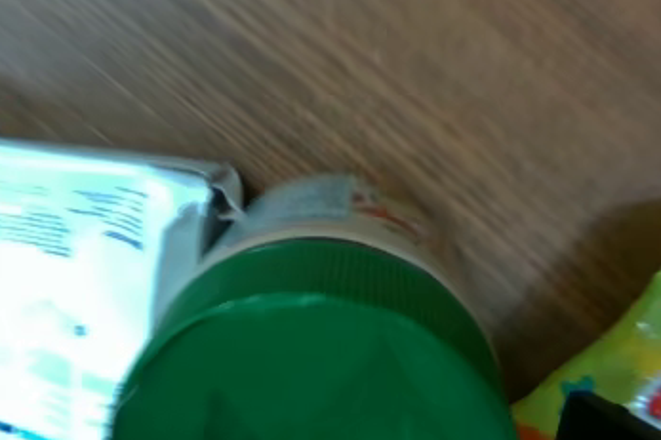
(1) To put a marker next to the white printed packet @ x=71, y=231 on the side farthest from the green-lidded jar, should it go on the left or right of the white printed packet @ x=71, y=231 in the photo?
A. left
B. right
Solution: A. left
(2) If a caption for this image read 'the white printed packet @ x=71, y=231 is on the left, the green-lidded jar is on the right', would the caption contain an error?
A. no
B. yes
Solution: A. no
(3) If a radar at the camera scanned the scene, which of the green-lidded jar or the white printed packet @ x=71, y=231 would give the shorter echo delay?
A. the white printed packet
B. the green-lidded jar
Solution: B. the green-lidded jar
